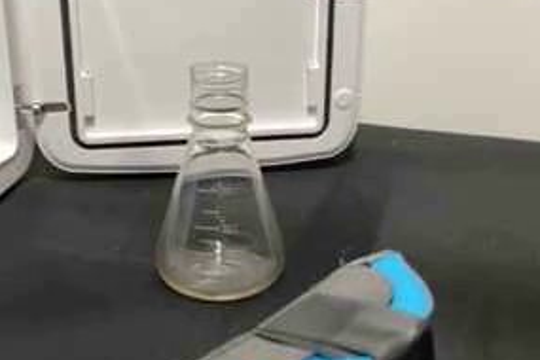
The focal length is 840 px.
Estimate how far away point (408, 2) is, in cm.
80.2
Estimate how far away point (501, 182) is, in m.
0.703
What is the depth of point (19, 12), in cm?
64.5
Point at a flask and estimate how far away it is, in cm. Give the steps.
Position in the image: (218, 245)
Edges: (220, 63), (220, 300)
Size in pixels = 300 - 63 = 237 px
True size ≈ 14.0 cm
Distance from the camera = focal length * true size / size in pixels = 840 * 14.0 / 237 = 49.6 cm
